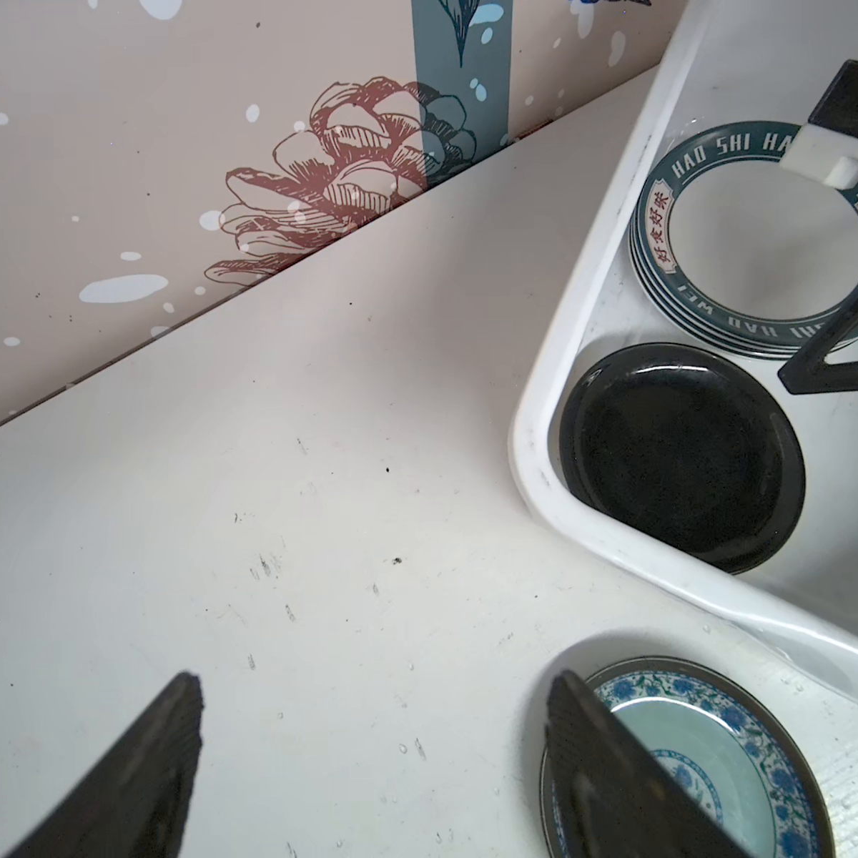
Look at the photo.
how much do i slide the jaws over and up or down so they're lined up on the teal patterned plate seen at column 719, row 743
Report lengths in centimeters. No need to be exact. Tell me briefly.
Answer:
Approximately 21 centimetres to the right and 20 centimetres down.
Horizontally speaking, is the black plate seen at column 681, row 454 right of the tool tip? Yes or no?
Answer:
yes
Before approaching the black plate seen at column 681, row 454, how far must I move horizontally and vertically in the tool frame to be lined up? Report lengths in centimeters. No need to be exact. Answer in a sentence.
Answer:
The alignment correction needed for the black plate seen at column 681, row 454 in the gripper frame is 22 centimetres to the right and 8 centimetres down.
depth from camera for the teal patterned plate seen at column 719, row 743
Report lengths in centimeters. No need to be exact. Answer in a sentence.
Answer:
It's about 29 centimetres away.
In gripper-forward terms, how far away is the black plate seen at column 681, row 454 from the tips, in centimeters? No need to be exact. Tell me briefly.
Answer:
22 centimetres from the fingertips.
